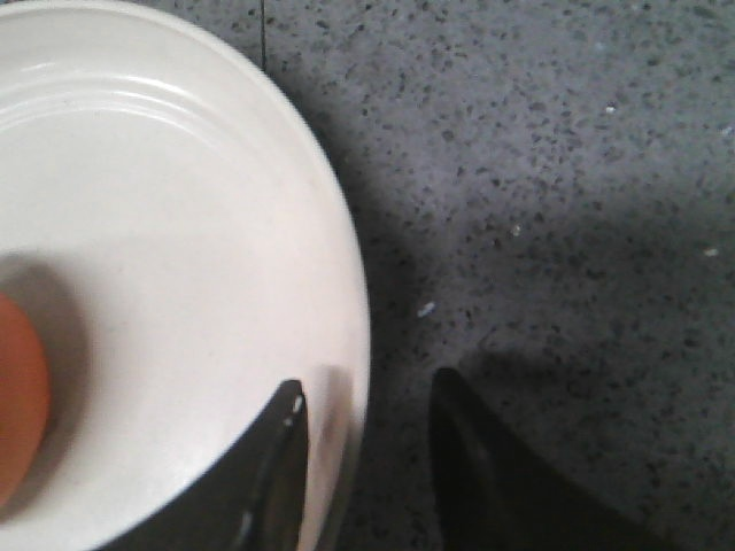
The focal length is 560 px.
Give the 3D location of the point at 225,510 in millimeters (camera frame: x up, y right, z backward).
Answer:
(-30, -17, -70)

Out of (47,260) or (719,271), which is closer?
(719,271)

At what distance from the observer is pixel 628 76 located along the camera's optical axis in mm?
148

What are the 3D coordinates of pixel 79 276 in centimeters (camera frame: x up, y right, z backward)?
(-0.4, -8.0, -16.0)

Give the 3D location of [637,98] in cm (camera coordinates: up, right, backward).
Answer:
(4.2, 7.0, -14.6)

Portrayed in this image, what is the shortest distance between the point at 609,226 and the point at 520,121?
3.6cm

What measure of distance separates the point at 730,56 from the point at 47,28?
184mm

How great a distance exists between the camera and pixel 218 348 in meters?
0.145

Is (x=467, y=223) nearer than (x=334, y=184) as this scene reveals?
No

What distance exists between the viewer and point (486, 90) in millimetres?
155

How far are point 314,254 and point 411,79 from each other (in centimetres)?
6.2

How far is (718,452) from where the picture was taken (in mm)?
122

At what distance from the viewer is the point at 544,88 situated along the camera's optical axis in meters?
0.152

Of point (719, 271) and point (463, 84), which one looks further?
point (463, 84)

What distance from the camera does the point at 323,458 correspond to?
11.7cm

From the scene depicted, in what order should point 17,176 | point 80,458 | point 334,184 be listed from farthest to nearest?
point 17,176, point 80,458, point 334,184

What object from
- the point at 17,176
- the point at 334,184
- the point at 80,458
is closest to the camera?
the point at 334,184

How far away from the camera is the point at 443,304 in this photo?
0.141m

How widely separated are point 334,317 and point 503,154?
64 millimetres

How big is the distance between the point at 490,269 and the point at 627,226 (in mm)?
34

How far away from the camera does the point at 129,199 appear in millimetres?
162

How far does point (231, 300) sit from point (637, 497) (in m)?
0.105

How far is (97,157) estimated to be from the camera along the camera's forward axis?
16.7 centimetres
